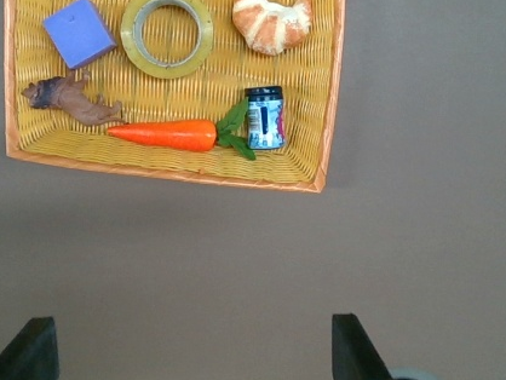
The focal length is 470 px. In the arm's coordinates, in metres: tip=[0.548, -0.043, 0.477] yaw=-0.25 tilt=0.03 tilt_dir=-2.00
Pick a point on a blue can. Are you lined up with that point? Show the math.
Blue can: at (265, 101)
Going straight down, the gripper lands at: (217, 145)
Gap right in the image ~ 0.061 m
Gap up in the image ~ 0.059 m
Image right, in the arm's axes = (cos(yaw), sin(yaw)) = (cos(-0.25), sin(-0.25)) = (0.969, -0.247)
Image up, in the arm's axes = (-sin(yaw), cos(yaw)) = (0.247, 0.969)
Move = gap right * image right + gap up * image up = 0.061 * (0.969, -0.247) + 0.059 * (0.247, 0.969) = (0.074, 0.042) m
Target = tip + move = (0.548, -0.043) + (0.074, 0.042) = (0.622, -0.001) m
Distance to move = sqrt(0.074**2 + 0.042**2) = 0.085 m
Lined up (within 0.02 m)? 0.085 >= 0.02, so no
